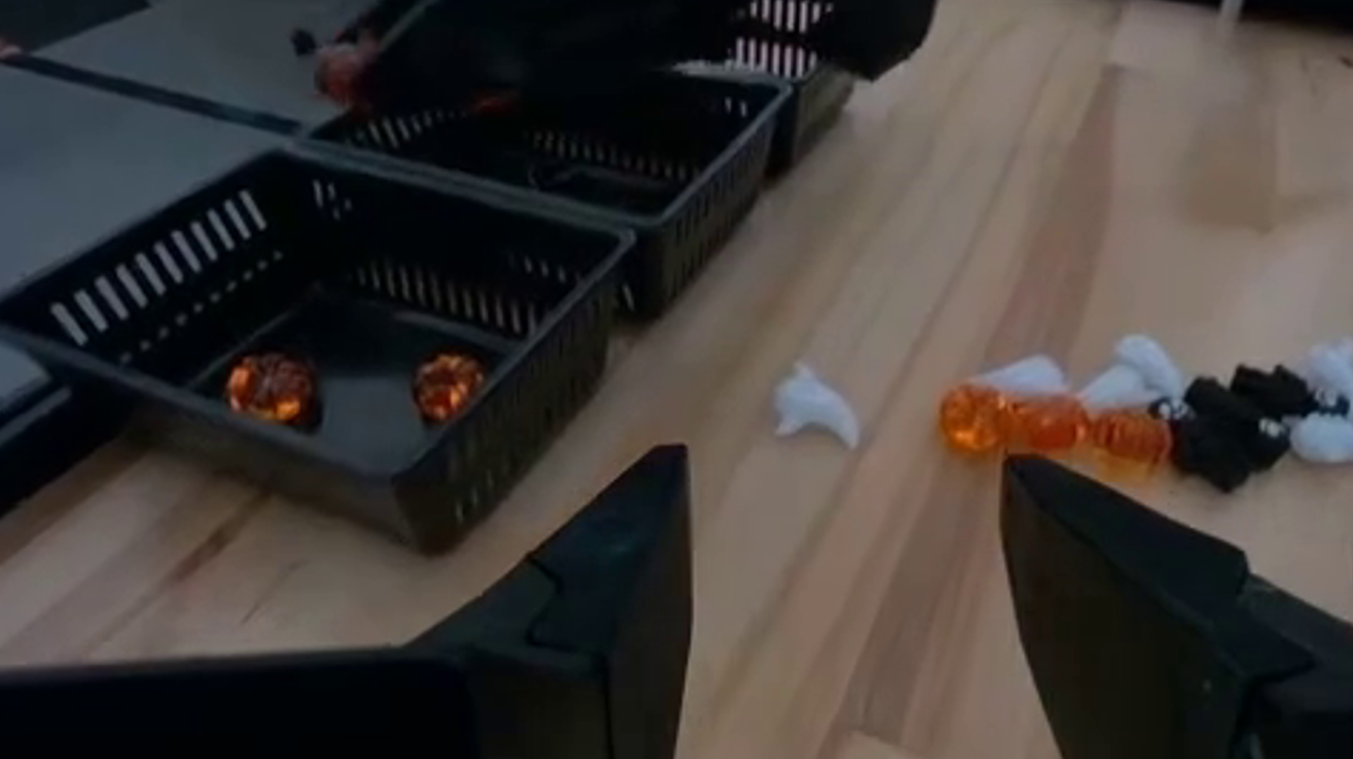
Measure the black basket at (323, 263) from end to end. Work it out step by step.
True size ≈ 15.8 cm
Edges: (43, 273), (581, 405)
Apparent size = sqrt((581 - 43)^2 + (405 - 273)^2) = 554 px
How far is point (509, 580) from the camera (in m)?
0.07
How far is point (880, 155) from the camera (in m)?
0.43
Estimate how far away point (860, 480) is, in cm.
27.5
